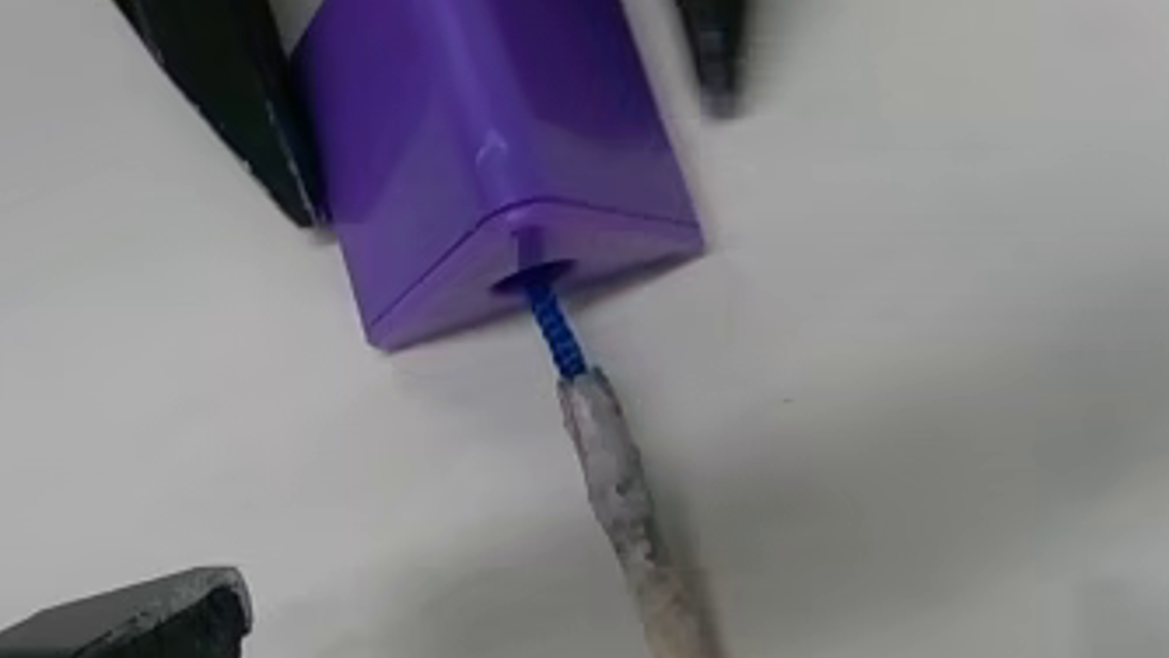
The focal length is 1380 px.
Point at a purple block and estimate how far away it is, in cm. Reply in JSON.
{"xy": [491, 134], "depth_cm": 10.4}
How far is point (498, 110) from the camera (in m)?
0.10
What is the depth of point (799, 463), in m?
0.13
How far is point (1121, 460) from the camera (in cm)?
12.6
